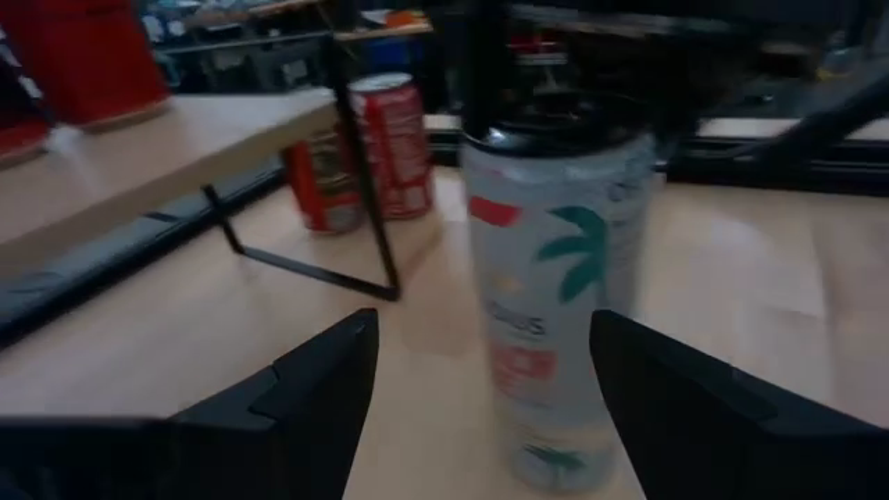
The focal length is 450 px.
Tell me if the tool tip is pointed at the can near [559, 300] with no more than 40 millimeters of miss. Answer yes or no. Yes
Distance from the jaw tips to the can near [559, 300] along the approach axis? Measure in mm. Still 32 millimeters.
